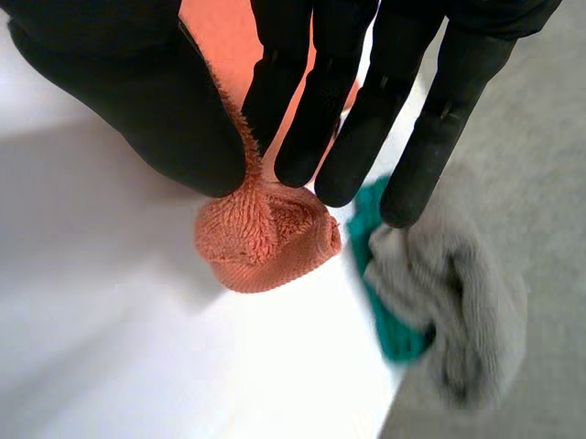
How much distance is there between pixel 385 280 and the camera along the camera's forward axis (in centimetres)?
27.7

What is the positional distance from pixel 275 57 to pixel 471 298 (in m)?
0.201

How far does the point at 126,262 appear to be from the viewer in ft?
0.586

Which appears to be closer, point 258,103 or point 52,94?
point 258,103

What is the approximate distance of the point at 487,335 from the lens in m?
0.239

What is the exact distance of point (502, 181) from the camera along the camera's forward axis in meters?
0.630

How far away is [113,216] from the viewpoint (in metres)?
0.179

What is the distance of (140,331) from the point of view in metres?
0.176

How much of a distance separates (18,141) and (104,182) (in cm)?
3.8

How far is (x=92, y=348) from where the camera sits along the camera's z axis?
6.22 inches

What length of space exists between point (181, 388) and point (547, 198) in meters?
0.655

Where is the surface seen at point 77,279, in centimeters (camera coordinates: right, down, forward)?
(-9.5, 2.8, 16.0)

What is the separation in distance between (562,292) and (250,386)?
67.4cm

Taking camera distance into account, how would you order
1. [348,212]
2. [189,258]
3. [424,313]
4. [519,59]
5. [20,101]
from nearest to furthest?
1. [20,101]
2. [189,258]
3. [424,313]
4. [348,212]
5. [519,59]

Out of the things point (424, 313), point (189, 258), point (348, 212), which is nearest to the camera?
point (189, 258)

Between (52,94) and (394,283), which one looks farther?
(394,283)

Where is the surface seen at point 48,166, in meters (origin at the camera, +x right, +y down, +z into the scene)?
(-0.109, -0.023, 0.162)

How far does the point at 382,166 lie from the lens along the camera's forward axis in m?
0.441

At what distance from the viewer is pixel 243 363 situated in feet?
0.711

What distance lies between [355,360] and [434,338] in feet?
0.220

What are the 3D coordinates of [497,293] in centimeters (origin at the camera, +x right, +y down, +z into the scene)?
(13.8, 5.1, 23.8)

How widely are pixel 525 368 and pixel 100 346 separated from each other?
0.854 metres

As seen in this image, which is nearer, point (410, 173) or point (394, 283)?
point (410, 173)
